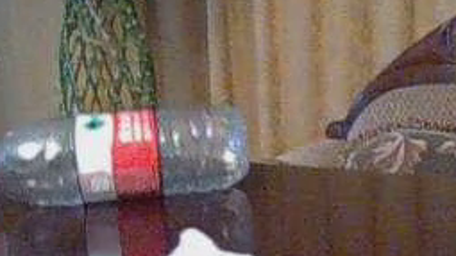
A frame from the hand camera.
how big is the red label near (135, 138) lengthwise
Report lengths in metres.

0.057 meters

